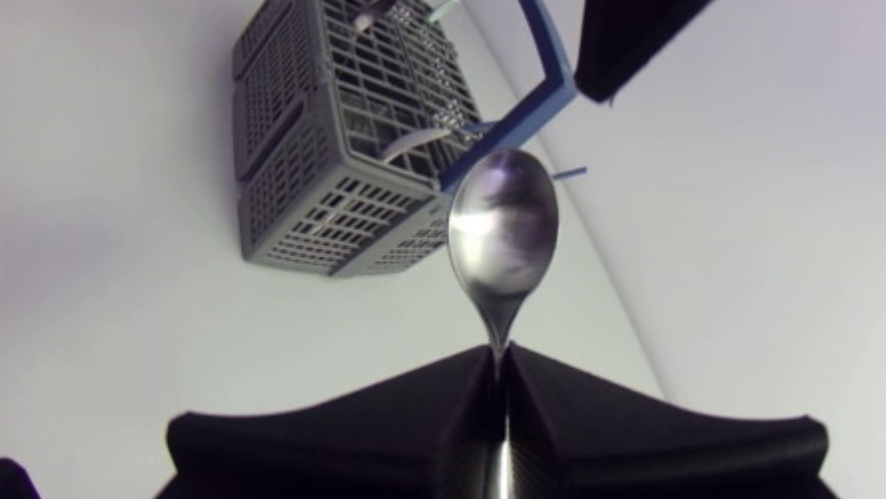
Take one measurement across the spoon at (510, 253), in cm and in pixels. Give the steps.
Actual span ~ 2.6 cm
Opposite edges: (448, 219), (546, 273)
Span in pixels = sqrt((546 - 448)**2 + (273 - 219)**2) = 112 px
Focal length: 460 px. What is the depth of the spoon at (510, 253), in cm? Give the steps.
Depth = focal length * actual span / span in pixels = 460 * 2.6 / 112 = 10.7 cm
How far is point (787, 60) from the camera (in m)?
0.615
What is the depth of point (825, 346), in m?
0.597
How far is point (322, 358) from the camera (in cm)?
26.6
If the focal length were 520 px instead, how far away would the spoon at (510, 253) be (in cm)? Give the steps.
Depth = focal length * actual span / span in pixels = 520 * 2.6 / 112 = 12.1 cm
